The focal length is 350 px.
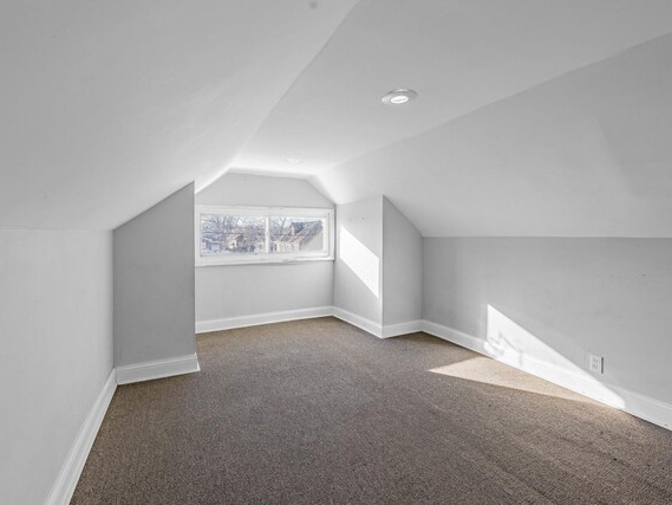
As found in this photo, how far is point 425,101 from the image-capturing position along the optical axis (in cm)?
212

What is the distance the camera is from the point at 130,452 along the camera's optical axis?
1979 millimetres

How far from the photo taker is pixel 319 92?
81.3 inches

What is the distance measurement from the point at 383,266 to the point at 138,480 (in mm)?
2986

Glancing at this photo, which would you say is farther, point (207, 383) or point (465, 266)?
point (465, 266)

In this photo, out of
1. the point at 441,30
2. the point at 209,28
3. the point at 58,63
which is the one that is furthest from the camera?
the point at 441,30

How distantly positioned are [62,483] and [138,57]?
1.89m

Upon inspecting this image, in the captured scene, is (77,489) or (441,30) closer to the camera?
(441,30)

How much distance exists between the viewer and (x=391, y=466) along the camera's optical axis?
6.17ft

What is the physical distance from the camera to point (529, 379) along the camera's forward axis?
9.93 feet

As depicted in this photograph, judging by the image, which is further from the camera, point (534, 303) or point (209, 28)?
point (534, 303)

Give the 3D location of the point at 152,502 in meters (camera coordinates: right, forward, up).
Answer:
(-0.85, 1.63, -1.15)

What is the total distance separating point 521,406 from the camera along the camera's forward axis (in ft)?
8.34

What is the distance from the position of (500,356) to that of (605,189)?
1.85m

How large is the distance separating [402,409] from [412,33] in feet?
7.41

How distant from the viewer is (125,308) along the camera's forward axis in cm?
286

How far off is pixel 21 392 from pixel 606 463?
2.73 meters

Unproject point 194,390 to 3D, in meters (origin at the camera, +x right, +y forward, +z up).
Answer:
(-1.10, 2.74, -1.07)

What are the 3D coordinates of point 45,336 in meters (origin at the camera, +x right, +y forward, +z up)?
(-1.18, 1.43, -0.34)

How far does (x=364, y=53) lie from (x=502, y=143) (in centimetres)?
123

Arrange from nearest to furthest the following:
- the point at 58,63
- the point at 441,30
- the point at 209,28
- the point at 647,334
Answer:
1. the point at 58,63
2. the point at 209,28
3. the point at 441,30
4. the point at 647,334

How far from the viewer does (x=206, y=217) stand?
174 inches

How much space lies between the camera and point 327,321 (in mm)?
4859
